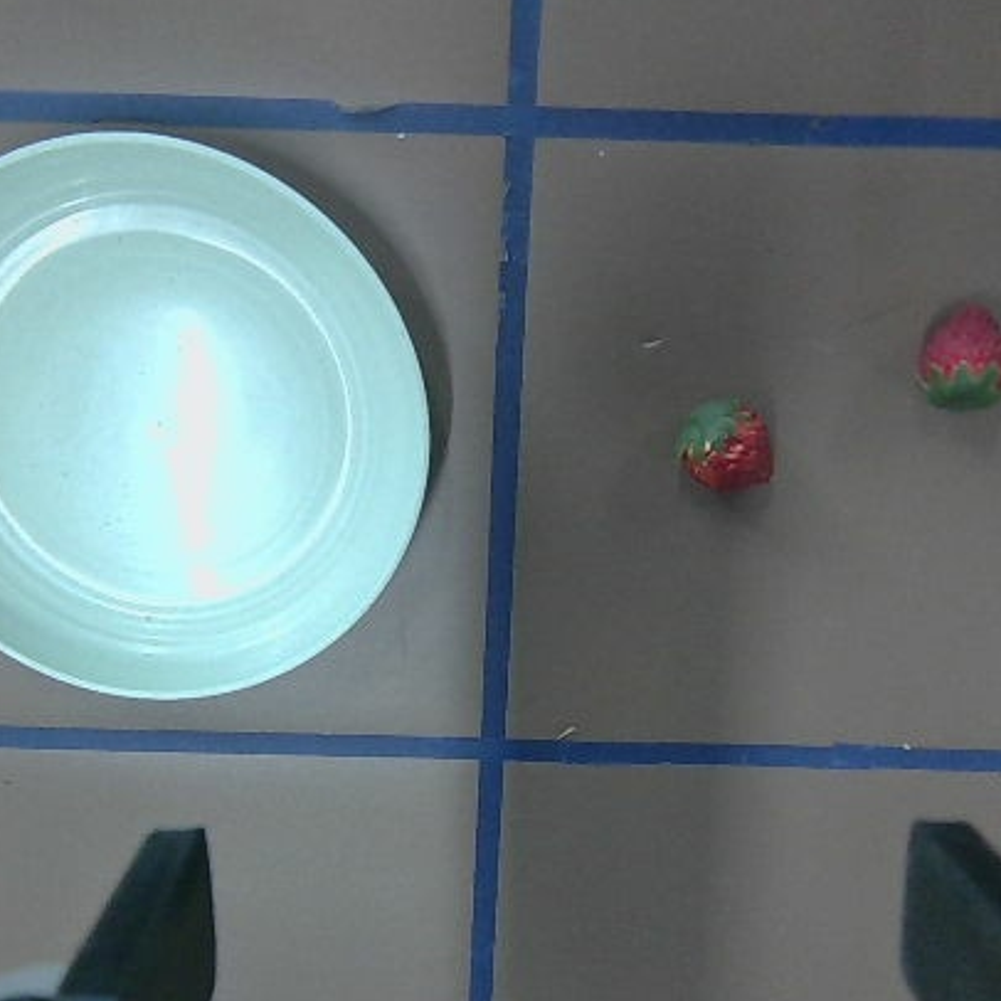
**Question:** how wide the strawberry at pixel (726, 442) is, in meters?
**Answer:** 0.031 meters

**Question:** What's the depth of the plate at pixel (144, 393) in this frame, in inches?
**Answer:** 16.4 inches

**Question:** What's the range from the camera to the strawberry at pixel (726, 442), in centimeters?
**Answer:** 40.1 centimeters

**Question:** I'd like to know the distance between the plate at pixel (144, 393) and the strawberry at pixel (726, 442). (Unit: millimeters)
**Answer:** 208 millimeters

